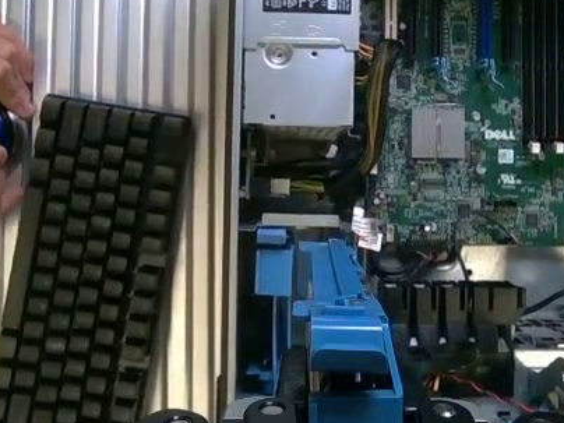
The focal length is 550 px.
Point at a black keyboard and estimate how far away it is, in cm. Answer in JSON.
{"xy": [97, 235], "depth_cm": 44.1}
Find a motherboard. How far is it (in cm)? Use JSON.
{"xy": [552, 120], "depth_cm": 46.7}
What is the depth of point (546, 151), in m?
0.467
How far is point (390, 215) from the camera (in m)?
0.464
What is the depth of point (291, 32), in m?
0.315
